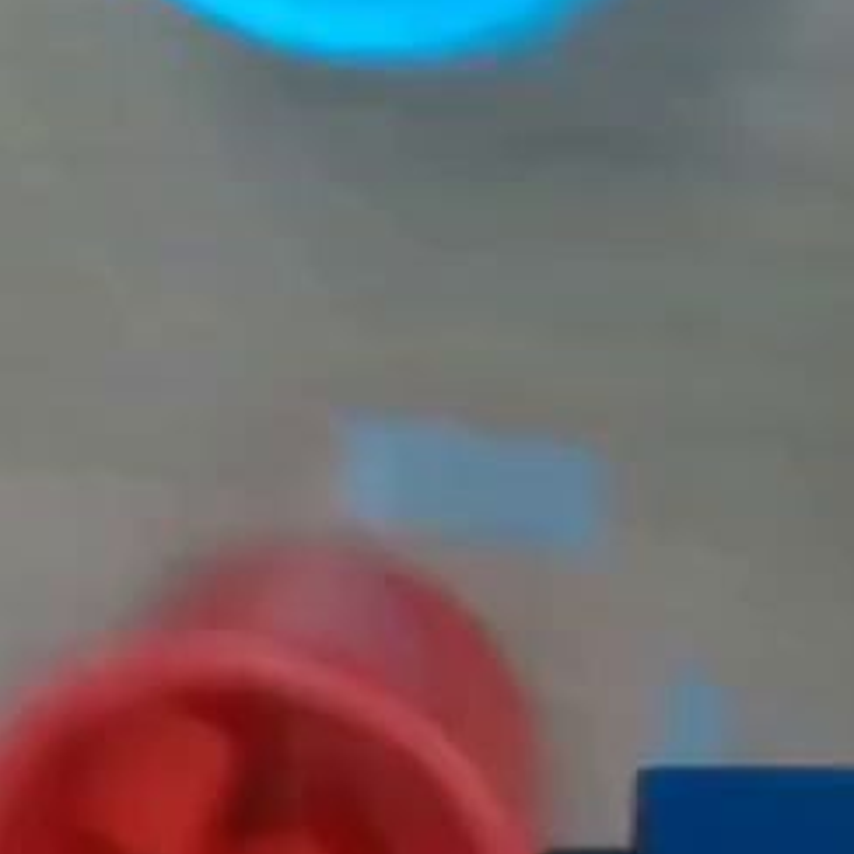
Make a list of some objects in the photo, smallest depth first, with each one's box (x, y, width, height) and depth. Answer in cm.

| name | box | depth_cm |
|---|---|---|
| blue tape | [648, 668, 87, 98] | 37.1 |
| blue tape | [340, 416, 266, 140] | 37.2 |

